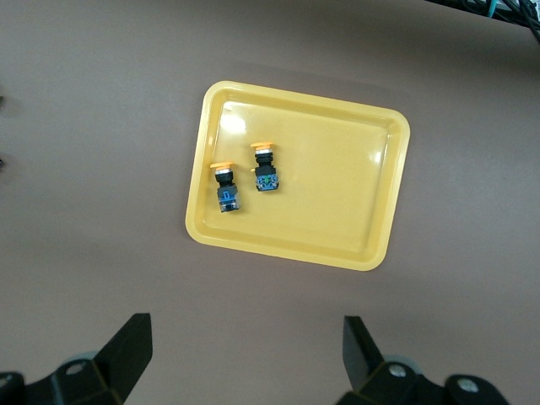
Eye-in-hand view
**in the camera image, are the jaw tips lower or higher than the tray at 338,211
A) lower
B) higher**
A)

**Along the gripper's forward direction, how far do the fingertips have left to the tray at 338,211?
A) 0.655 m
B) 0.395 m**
B)

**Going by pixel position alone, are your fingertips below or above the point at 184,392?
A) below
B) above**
B)

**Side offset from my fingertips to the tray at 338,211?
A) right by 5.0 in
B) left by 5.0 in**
A)

